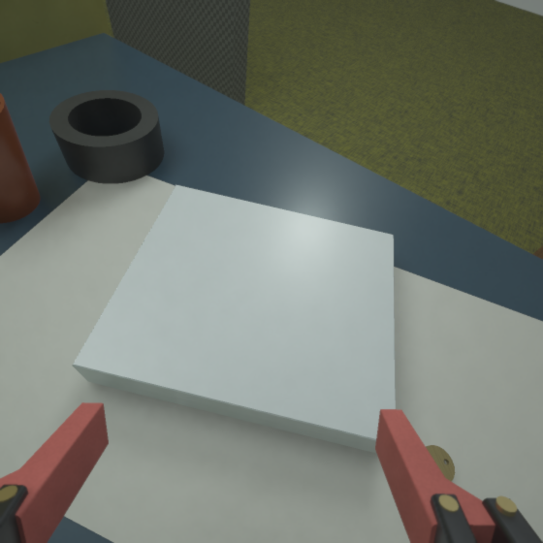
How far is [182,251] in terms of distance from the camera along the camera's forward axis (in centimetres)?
29.7

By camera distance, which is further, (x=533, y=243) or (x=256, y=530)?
(x=533, y=243)

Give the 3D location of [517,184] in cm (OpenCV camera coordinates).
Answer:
(112.6, -39.8, 156.3)

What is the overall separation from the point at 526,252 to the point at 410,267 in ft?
0.50

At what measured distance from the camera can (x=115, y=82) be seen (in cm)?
51.1

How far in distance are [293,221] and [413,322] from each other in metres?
0.15

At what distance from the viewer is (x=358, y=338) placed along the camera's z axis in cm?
26.7

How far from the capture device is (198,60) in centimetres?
143.4

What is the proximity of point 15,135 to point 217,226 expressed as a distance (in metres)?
0.19

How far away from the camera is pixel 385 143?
1.64m

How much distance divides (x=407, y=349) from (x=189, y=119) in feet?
1.33

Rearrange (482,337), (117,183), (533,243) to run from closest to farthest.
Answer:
(482,337), (117,183), (533,243)

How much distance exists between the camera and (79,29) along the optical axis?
0.57 meters

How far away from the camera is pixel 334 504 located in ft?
0.76

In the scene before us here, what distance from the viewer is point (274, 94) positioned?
178.7 cm

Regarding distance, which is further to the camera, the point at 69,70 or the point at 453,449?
the point at 69,70

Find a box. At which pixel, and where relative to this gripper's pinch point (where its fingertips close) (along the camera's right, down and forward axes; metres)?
(255, 319), offset (-0.001, -0.022, 0.135)

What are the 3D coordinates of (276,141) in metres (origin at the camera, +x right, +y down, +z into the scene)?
(0.007, -0.180, 0.471)
